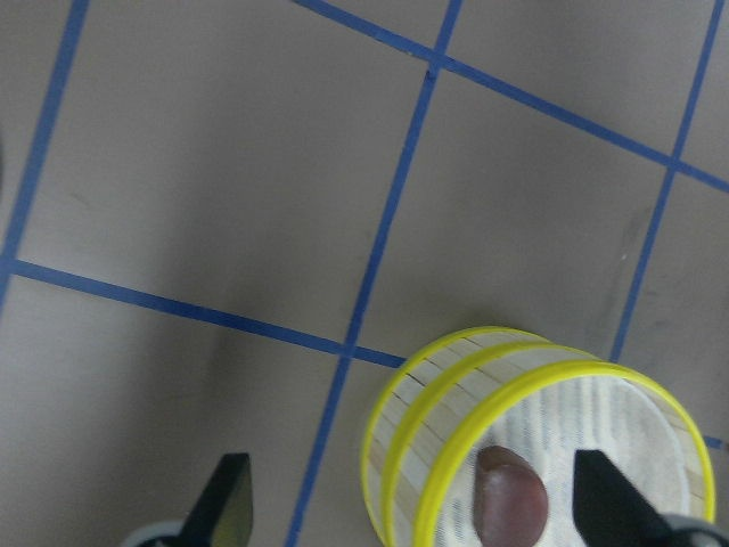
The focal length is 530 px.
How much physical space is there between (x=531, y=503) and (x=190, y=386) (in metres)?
0.25

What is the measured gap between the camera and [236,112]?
37.9 cm

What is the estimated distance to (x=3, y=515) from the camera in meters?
0.36

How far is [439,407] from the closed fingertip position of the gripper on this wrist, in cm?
19.5

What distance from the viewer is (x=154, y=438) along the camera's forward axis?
0.38 metres

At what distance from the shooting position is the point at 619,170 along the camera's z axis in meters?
0.47

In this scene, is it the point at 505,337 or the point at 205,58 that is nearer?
the point at 205,58

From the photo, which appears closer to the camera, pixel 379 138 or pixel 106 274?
pixel 106 274

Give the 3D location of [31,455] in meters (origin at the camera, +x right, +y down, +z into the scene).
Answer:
(-0.234, 0.127, 0.363)

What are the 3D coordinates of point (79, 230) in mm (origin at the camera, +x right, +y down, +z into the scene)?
(-198, -28, 359)

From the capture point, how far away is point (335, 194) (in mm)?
403

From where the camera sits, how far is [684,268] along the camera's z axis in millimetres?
495

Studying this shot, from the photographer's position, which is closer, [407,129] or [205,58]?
[205,58]

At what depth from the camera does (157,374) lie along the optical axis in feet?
1.25

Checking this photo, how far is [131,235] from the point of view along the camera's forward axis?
368 mm

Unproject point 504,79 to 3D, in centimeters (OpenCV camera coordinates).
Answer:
(11.0, -15.8, 43.1)

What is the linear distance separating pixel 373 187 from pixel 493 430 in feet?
0.65

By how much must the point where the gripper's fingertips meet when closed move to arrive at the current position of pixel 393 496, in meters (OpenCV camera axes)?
(0.004, 0.091, 0.191)

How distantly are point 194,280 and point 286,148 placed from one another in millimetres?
118

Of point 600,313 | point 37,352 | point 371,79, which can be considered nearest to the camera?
point 37,352

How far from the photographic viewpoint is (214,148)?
1.238ft

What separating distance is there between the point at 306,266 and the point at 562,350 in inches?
7.64

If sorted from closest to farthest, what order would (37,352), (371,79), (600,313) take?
(37,352) < (371,79) < (600,313)

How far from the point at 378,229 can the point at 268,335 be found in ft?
0.39

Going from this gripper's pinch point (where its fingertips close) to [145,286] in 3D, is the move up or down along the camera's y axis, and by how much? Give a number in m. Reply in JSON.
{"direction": "up", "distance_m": 0.049}

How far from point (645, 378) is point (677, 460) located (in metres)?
0.08

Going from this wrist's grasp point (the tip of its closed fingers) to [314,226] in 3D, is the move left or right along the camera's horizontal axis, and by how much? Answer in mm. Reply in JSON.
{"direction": "left", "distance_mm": 53}
